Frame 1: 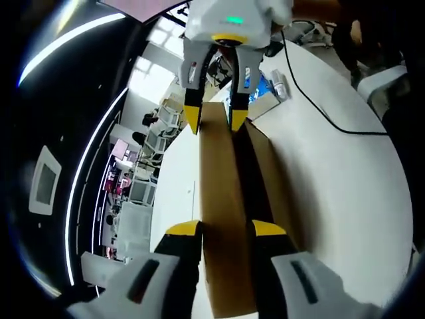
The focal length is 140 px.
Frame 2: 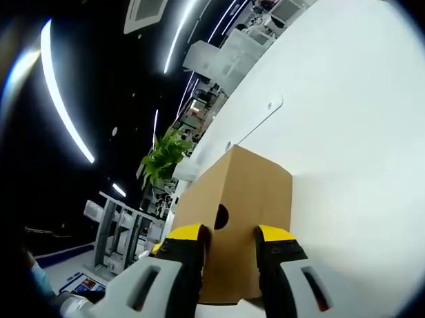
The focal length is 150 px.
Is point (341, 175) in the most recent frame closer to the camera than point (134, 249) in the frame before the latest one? Yes
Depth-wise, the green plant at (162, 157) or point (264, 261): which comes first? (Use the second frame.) Point (264, 261)
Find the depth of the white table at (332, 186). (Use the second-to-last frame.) Around 17.2 cm
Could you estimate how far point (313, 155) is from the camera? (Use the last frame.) Around 14.7 cm
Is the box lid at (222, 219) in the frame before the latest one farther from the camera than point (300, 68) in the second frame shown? No
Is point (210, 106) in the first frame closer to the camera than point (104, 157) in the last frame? Yes
